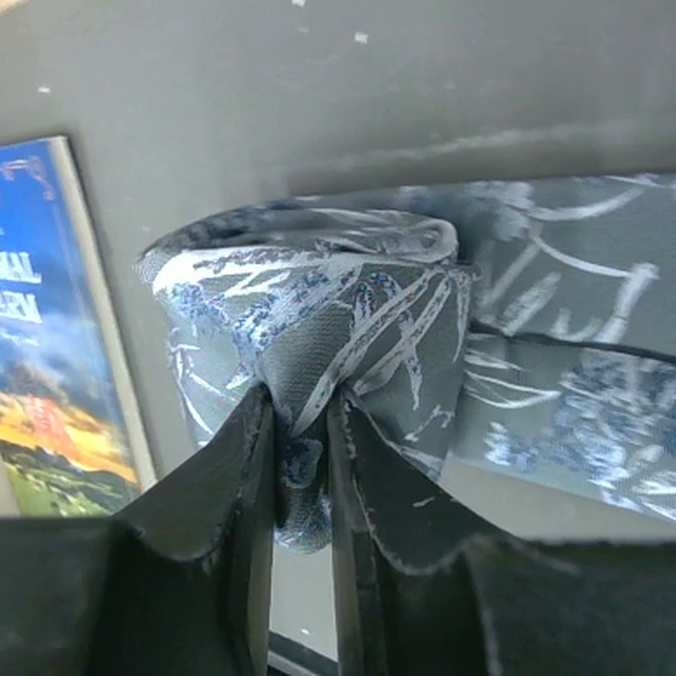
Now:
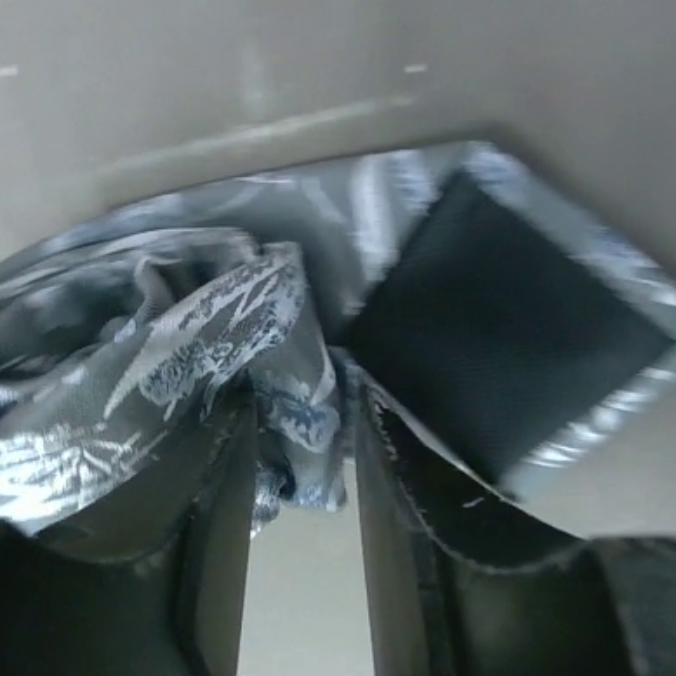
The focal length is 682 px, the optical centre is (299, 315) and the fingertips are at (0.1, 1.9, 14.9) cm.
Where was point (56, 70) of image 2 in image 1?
[416, 39]
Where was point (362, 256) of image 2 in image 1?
out of view
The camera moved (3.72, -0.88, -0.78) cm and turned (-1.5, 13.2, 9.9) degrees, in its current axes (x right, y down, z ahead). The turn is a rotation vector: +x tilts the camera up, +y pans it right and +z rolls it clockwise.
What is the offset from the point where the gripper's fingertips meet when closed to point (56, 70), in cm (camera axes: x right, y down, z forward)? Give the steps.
Match in image 1: (416, 39)
Lens distortion: small
Without the rotation = (416, 39) rotated by (1.5, -13.2, -9.9) degrees = (208, 17)
Shift in x = 208 − 56 = 152 px
Pixels from centre = 208 − 299 = -91 px
Depth = (focal length × move right − pixels from centre × move ahead) / shift = (682 × 3.72 − (-91) × (-0.78)) / 152 = (2537.04 − 70.98) / 152 = 2466.06 / 152 = 16.2 cm
Right of the camera = (x − centre x) × depth / focal length = (56 − 299) × 16.2 / 682 = -5.8 cm
Down from the camera = (y − centre y) × depth / focal length = (70 − 315) × 16.2 / 682 = -5.8 cm
Offset = (right, down, depth) − fingertips = (-5.8, -5.8, 16.2) − (0.1, 1.9, 14.9) = (-5.9, -7.7, 1.3) cm
Between the fingers? no
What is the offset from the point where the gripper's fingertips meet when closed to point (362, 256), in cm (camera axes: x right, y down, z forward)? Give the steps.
Match in image 1: out of view, so can't triangulate
Depth by eye ≈ 14.3 cm
Right of the camera = (x − centre x) × depth / focal length = (362 − 299) × 14.3 / 682 = 1.3 cm
Down from the camera = (y − centre y) × depth / focal length = (256 − 315) × 14.3 / 682 = -1.2 cm
Offset = (right, down, depth) − fingertips = (1.3, -1.2, 14.3) − (0.1, 1.9, 14.9) = (1.2, -3.1, -0.6) cm
Between the fingers? no
